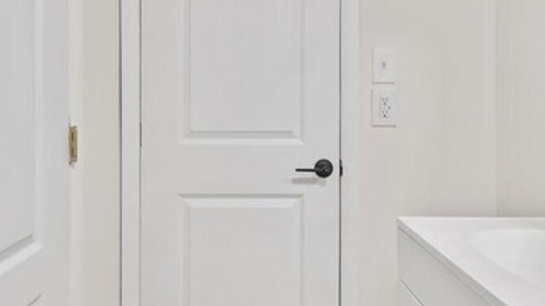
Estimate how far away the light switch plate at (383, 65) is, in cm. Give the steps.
Edge pixels: (384, 47), (383, 83)
Physical span ≈ 12.9 cm
Apparent span = √((384 - 383)² + (83 - 47)²) = 36 px
Focal length ≈ 590 px
Distance = focal length · physical span / apparent span = 590 · 12.9 / 36 = 211.4 cm
